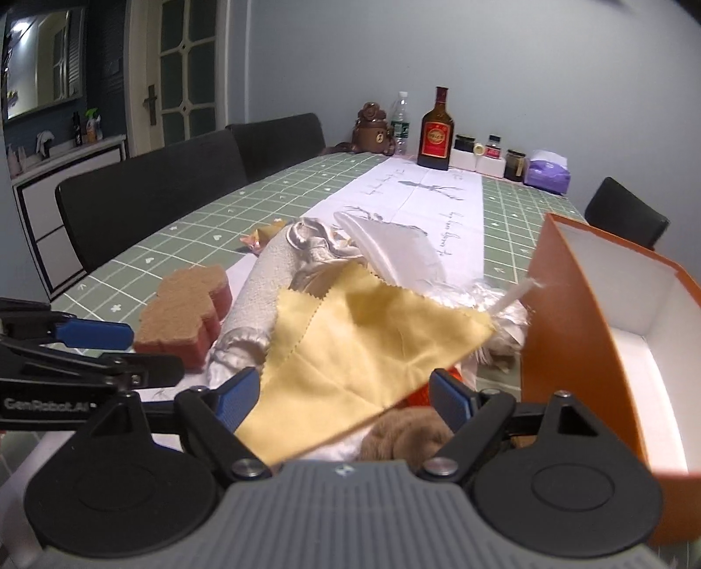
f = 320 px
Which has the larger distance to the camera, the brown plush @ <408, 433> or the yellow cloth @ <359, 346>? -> yellow cloth
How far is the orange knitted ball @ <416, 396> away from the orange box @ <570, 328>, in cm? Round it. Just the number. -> 12
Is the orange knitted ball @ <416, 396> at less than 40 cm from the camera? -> Yep
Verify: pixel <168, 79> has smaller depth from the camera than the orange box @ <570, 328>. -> Nope
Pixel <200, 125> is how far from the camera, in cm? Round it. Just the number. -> 142
